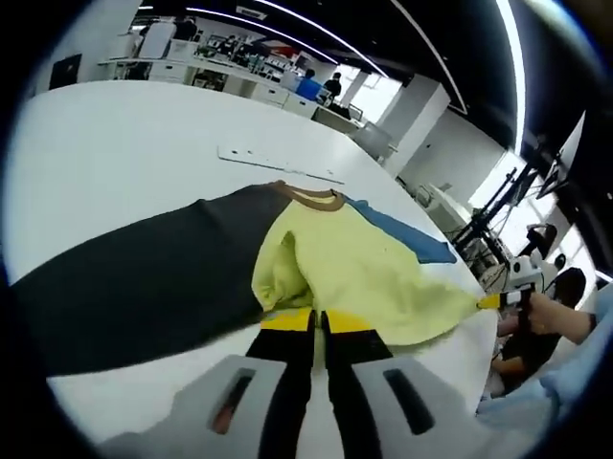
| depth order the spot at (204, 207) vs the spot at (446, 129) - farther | the spot at (446, 129) |
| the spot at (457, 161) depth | 12.2 ft |
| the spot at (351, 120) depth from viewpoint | 8.4 ft |
